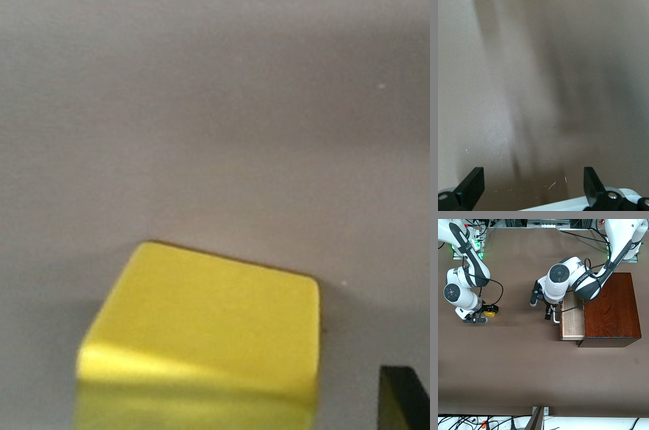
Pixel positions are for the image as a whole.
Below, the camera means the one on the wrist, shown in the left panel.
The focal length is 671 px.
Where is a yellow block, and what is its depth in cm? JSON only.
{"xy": [203, 415], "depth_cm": 13.4}
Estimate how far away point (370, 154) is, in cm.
16.4
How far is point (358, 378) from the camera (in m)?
0.183
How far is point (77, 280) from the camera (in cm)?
18.5
